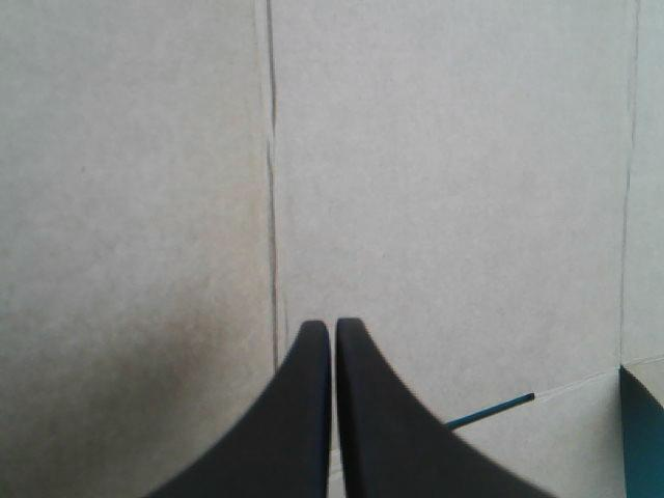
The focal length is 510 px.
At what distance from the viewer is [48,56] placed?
0.122 m

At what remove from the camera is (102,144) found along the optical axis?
0.424 feet

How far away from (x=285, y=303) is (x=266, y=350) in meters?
0.015

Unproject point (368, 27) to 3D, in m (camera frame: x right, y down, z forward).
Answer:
(0.013, -0.062, 0.162)

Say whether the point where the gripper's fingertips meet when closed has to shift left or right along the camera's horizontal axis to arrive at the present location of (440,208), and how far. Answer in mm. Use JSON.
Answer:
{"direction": "right", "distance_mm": 39}

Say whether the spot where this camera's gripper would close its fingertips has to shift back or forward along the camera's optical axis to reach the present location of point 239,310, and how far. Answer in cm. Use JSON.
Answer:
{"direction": "forward", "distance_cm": 3.1}

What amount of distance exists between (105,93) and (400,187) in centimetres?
9.6

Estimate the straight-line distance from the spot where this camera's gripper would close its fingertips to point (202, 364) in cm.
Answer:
4.7

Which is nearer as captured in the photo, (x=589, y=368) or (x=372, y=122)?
(x=372, y=122)

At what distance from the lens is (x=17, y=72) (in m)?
0.120

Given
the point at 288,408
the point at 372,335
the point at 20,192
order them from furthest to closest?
the point at 372,335 > the point at 20,192 > the point at 288,408

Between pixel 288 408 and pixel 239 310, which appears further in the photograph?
pixel 239 310

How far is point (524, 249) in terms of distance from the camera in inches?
8.30

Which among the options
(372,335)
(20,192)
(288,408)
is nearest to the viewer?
(288,408)

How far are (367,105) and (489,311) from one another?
0.321ft

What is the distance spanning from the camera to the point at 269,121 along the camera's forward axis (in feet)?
0.489

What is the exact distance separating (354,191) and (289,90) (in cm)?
3.8

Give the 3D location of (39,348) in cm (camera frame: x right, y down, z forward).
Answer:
(-7.1, 3.1, 12.9)

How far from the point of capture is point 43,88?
0.123 metres

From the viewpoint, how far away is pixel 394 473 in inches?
2.44

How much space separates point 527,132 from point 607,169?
0.178 ft

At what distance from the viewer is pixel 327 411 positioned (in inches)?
3.55

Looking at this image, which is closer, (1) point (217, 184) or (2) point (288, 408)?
(2) point (288, 408)

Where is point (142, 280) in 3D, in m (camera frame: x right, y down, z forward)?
(-0.049, 0.015, 0.137)

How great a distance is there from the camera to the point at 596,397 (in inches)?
9.66

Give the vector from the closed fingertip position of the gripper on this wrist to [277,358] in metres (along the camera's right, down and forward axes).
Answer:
(-0.017, 0.010, 0.039)

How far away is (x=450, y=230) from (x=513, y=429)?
0.095m
